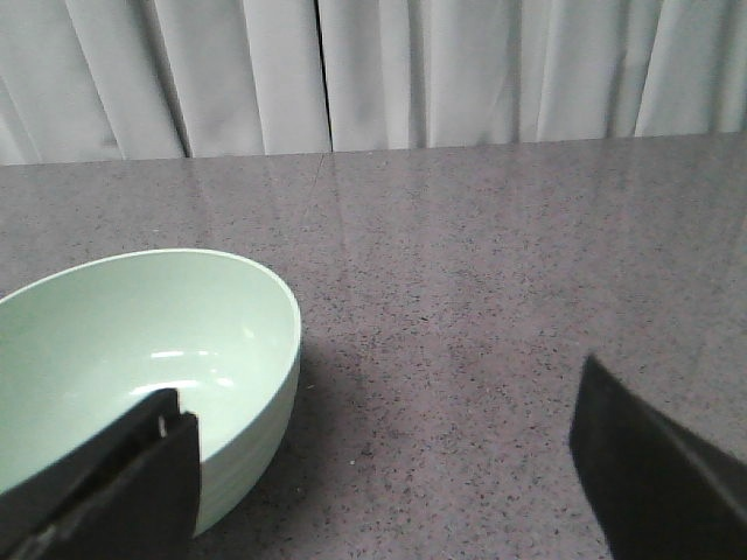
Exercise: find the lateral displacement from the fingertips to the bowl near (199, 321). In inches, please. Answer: Left 4.8 in
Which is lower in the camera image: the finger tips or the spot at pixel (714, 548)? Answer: The spot at pixel (714, 548)
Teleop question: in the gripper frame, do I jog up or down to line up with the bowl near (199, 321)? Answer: Down
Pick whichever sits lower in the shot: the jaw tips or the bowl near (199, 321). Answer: The jaw tips
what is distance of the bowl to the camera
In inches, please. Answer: Around 15.4 in
